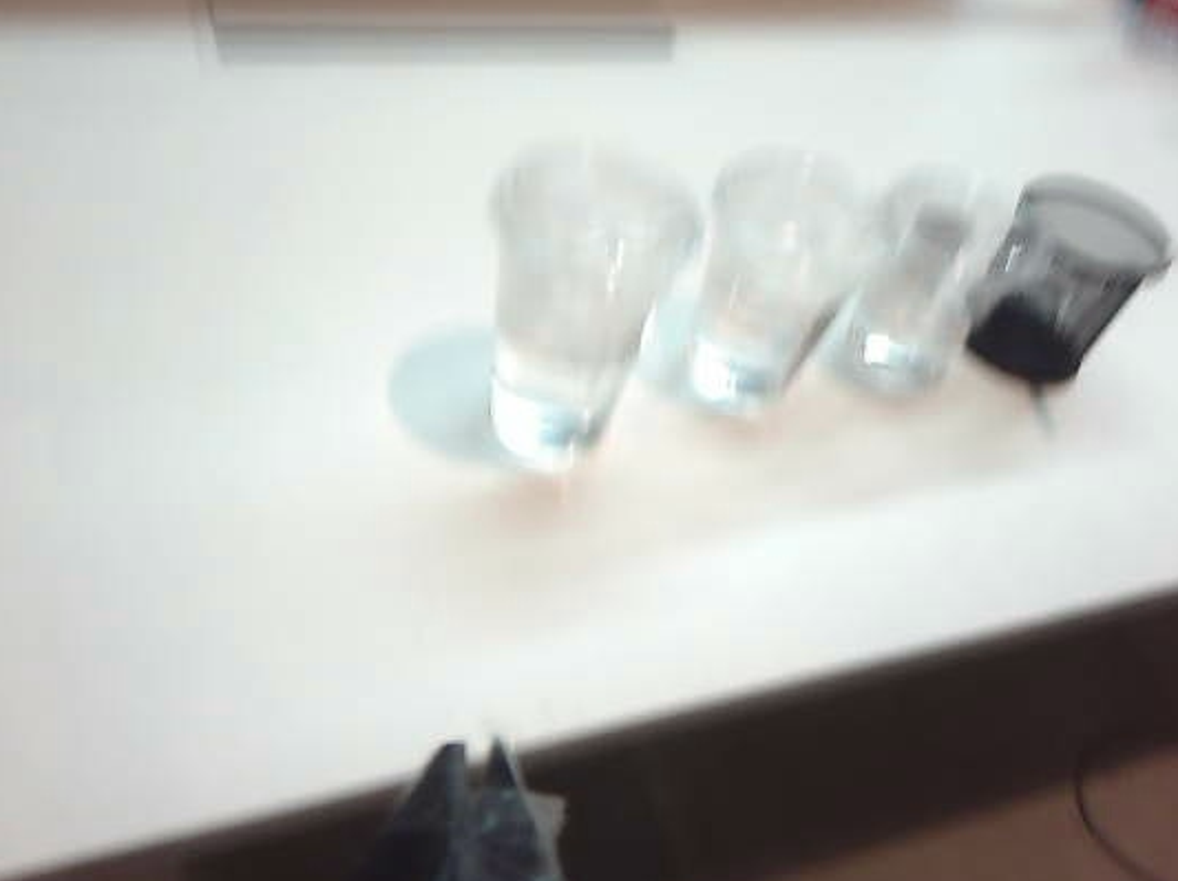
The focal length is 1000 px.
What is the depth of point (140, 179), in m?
0.620
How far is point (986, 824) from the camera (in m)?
1.242
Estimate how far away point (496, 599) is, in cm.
46.2
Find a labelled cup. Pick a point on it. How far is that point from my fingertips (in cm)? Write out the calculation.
Where the fingertips would meet: pixel (473, 784), depth ≈ 9.5 cm
Labelled cup: pixel (600, 226), depth ≈ 43.4 cm
Ahead = object depth - fingertip depth = 43.4 - 9.5 = 33.9 cm
Right of the fingertips ≈ 2.2 cm
Down from the fingertips ≈ -10.6 cm
Total distance = sqrt(ahead^2 + right^2 + down^2) = sqrt(33.9^2 + 2.2^2 + (-10.6)^2) = 35.6 cm
